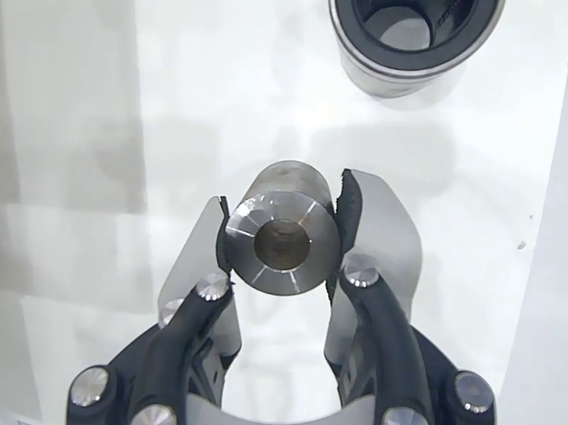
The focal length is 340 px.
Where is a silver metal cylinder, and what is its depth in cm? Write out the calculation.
Position in the image: (282, 240)
Edge pixels: (226, 240), (333, 218)
Size in the image = √((333 − 226)² + (240 − 218)²) = 109 px
Physical size ≈ 3.4 cm
Distance from the camera = focal length × physical size / size in the image = 340 × 3.4 / 109 = 10.6 cm
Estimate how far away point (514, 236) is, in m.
0.166
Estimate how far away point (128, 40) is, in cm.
18.9
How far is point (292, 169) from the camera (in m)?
0.120
